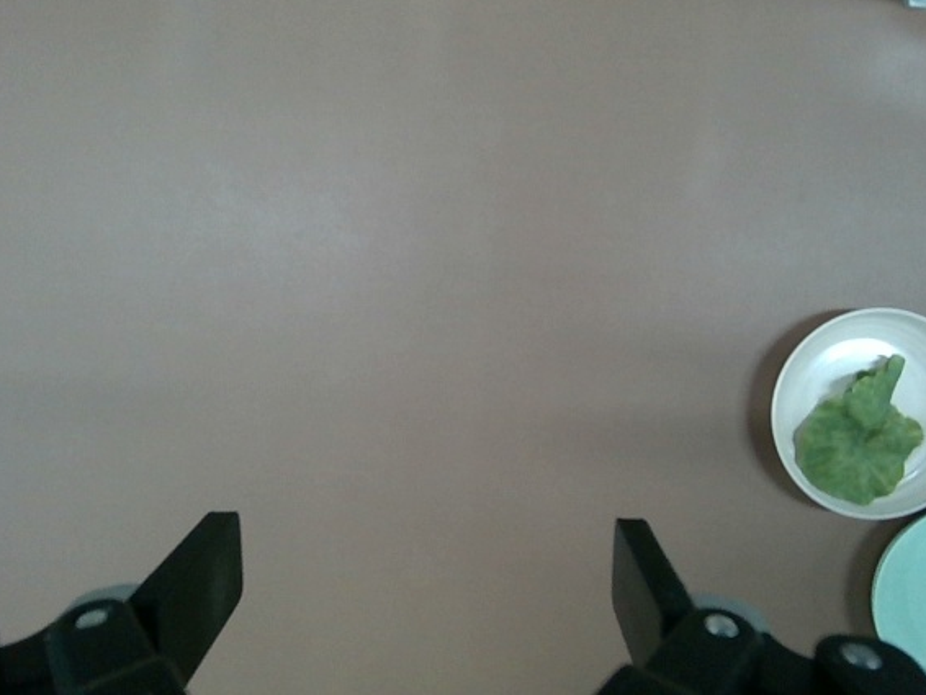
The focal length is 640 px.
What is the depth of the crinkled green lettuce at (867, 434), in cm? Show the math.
Physical span ≈ 9.6 cm
Edges: (839, 398), (901, 477)
Span in the image = √((901 − 839)² + (477 − 398)²) = 100 px
Depth = focal length × physical span / span in the image = 640 × 9.6 / 100 = 61.4 cm
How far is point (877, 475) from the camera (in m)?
0.595
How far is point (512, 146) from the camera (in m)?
0.604
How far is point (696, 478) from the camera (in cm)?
61.6
